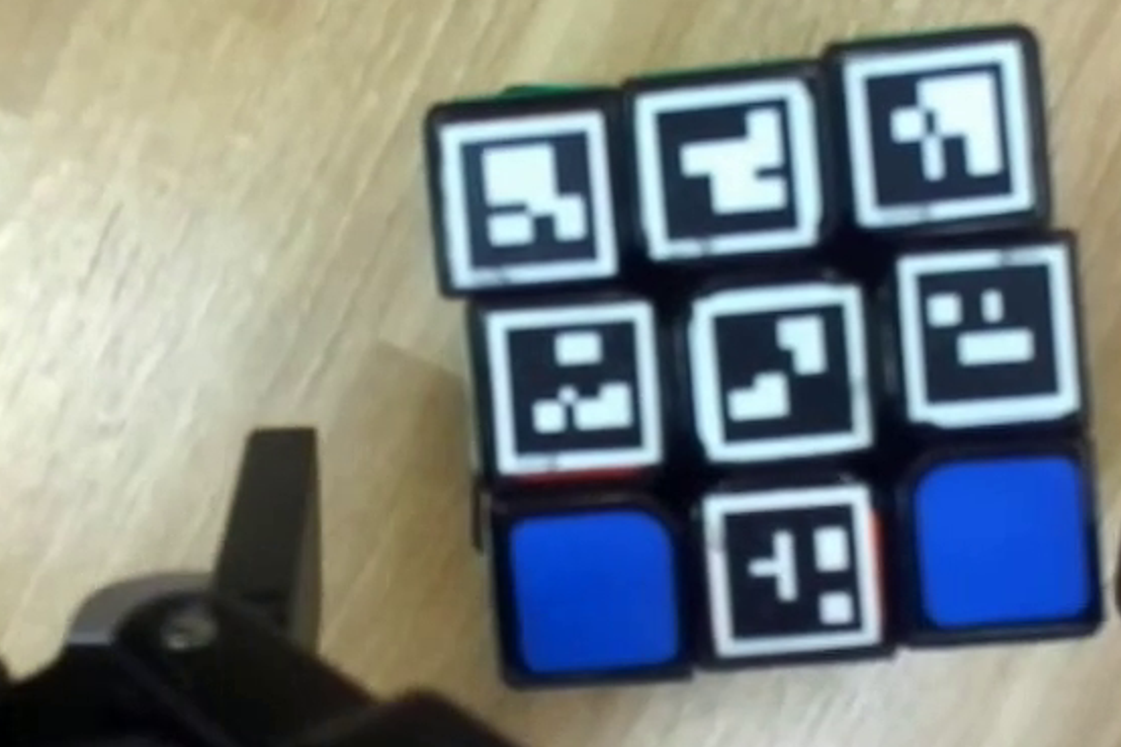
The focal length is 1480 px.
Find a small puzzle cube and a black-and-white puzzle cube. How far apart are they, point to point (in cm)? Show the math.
Small puzzle cube: at (751, 260), depth: about 13.4 cm
Black-and-white puzzle cube: at (941, 92), depth: about 12.9 cm
Difference in the image plane: about 2.1 cm
Depth difference = 13.4 - 12.9 = 0.5 cm
Straight-line distance = sqrt(difference in the image plane^2 + depth difference^2) = sqrt(2.1^2 + 0.5^2) = 2.2 cm
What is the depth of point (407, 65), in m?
0.19
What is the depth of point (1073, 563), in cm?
13.0
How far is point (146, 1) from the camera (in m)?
0.19
